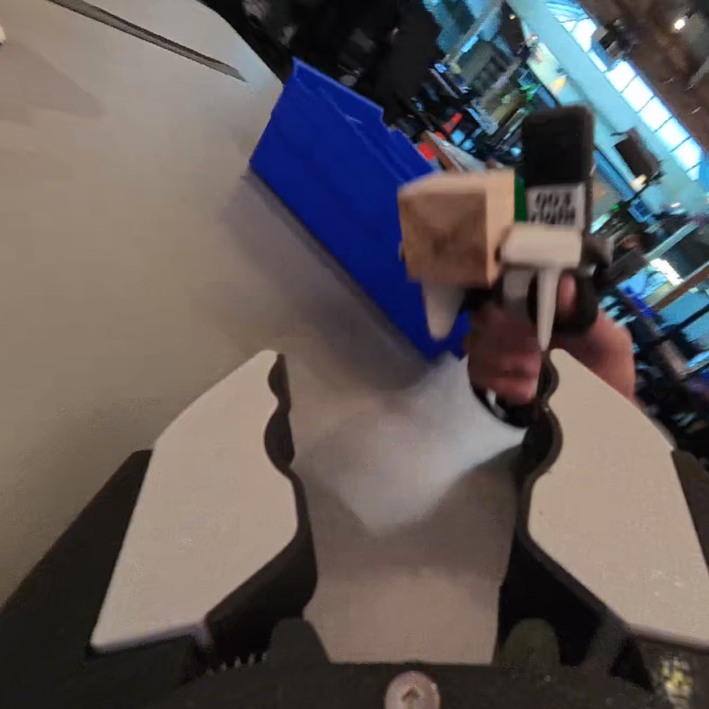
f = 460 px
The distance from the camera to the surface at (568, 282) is 24.1 cm.
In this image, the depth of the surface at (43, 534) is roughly 16.9 cm.
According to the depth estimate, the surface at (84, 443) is 19.9 cm from the camera.
